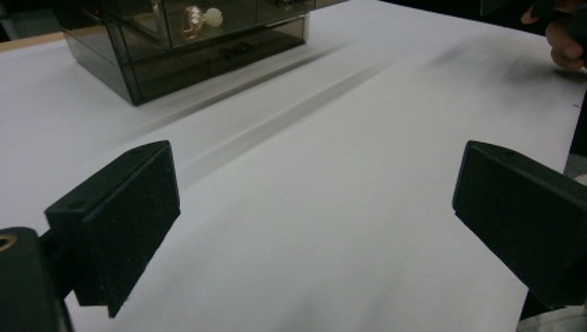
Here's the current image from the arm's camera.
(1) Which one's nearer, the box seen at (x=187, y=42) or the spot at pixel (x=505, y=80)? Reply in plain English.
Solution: The box seen at (x=187, y=42), by the look of it.
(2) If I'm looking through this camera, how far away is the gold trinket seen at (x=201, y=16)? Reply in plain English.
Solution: The gold trinket seen at (x=201, y=16) sits about 7.6 inches away.
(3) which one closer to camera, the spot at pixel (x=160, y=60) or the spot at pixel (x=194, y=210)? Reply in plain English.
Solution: The spot at pixel (x=194, y=210) is in front.
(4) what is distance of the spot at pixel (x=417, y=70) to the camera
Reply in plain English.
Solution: Estimated at 13.9 inches.
